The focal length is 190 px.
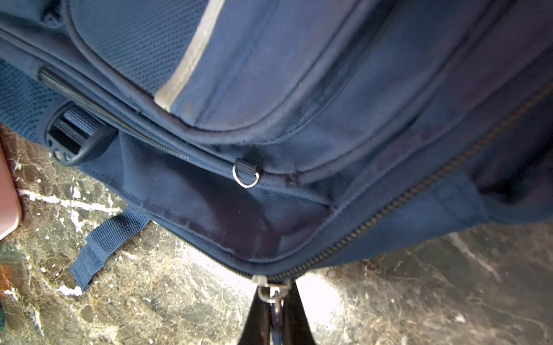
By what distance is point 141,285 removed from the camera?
6.35 inches

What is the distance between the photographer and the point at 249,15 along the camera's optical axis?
0.070 m

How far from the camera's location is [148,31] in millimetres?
83

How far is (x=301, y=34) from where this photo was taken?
6.6 cm

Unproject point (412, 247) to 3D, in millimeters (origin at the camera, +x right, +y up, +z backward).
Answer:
(75, -36, -105)

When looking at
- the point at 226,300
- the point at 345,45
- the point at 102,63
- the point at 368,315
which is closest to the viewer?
the point at 345,45

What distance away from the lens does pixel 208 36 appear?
0.075m

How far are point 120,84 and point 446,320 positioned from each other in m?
0.197

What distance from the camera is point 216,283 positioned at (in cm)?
14.1

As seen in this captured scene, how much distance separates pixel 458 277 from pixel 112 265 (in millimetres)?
249

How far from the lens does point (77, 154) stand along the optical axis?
11.7 centimetres

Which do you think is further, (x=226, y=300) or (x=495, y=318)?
(x=226, y=300)

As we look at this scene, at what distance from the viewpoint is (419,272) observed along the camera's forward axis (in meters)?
0.105

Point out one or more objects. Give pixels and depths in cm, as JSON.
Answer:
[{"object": "marble table", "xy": [149, 298], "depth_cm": 16.0}, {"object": "backpack", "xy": [269, 59], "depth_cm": 7.2}]

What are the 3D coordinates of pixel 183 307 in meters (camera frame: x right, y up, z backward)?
(-0.071, -0.095, -0.151)

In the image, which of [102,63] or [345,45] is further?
[102,63]

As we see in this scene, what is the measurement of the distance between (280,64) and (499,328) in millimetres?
157
